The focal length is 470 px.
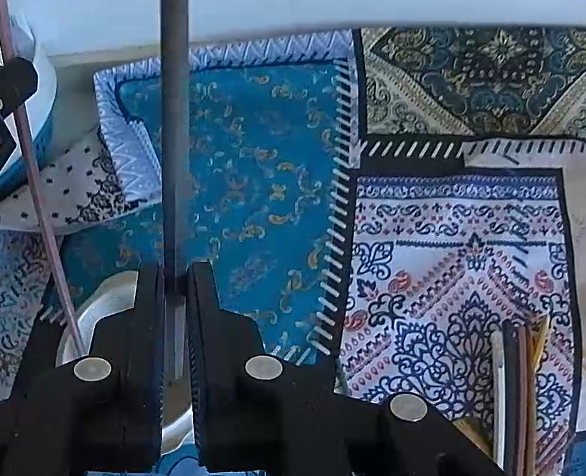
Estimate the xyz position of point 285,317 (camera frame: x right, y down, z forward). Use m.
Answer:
(-0.004, 0.054, 0.314)

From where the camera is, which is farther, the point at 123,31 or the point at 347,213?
the point at 123,31

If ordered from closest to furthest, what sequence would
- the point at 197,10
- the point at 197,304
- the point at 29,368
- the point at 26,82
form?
the point at 197,304
the point at 26,82
the point at 29,368
the point at 197,10

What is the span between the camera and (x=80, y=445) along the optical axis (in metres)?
0.065

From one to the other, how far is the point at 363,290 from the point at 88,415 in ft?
0.850

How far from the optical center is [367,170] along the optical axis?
35.4 centimetres

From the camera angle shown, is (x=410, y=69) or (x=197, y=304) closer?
(x=197, y=304)

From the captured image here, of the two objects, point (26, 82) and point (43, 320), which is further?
point (43, 320)

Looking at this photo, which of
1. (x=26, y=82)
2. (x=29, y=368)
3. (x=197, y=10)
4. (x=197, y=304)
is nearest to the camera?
(x=197, y=304)

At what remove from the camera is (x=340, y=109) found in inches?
15.05

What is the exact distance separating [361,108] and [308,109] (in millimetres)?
46

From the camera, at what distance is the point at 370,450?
74 millimetres

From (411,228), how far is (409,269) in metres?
0.029

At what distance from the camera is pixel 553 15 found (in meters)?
0.304

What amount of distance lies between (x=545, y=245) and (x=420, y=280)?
4.01 inches

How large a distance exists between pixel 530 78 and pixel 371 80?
0.144 m

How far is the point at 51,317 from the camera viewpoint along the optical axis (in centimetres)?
33.1

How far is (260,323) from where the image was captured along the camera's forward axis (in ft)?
1.032

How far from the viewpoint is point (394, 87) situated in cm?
37.8

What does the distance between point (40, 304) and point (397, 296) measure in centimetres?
27.3

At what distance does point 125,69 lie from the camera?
0.369 metres

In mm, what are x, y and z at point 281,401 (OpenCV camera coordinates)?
(-1, 28, 77)

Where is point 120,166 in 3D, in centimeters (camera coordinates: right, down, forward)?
(-13.4, -5.5, 34.3)
